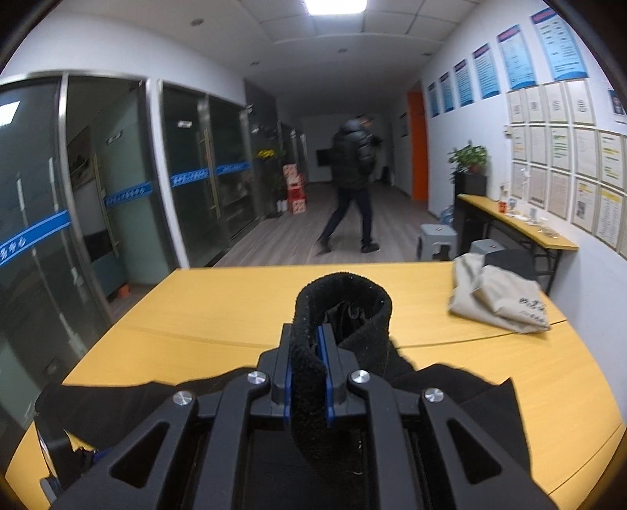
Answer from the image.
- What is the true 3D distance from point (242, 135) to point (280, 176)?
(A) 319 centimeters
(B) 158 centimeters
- B
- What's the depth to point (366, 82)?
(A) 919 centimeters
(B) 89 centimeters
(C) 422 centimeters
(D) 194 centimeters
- C
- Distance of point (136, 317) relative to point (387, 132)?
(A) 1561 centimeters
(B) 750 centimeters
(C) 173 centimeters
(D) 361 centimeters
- B
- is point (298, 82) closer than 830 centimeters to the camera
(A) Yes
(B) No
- A
